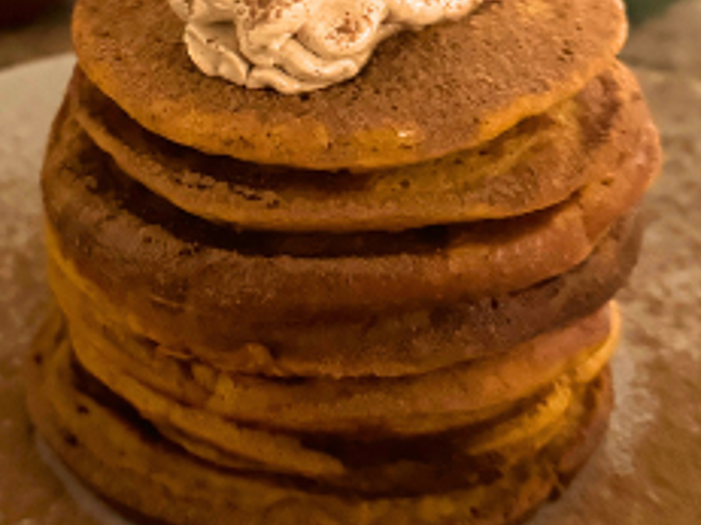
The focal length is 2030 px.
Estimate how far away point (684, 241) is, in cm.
41.6
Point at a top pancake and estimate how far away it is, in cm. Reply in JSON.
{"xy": [402, 74], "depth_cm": 33.1}
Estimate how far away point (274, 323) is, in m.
0.328
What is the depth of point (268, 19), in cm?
32.3
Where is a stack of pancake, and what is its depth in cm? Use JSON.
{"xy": [344, 268], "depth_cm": 32.5}
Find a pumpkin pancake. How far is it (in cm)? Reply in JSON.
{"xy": [317, 265], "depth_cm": 32.5}
